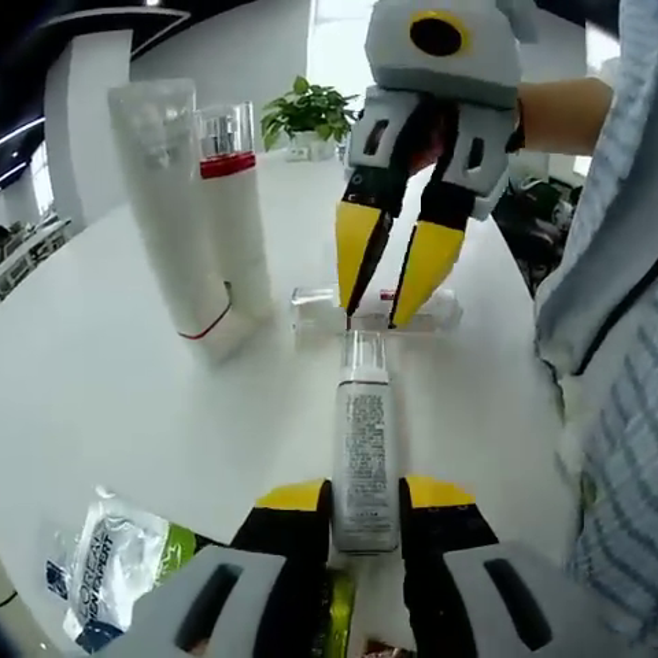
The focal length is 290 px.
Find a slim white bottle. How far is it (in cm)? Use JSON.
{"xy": [365, 453], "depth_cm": 11.7}
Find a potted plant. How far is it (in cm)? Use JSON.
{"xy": [307, 113], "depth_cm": 85.2}
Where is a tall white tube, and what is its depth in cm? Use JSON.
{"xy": [173, 206], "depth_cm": 11.0}
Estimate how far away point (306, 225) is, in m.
0.38
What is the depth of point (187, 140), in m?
0.10
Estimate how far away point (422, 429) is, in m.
0.16
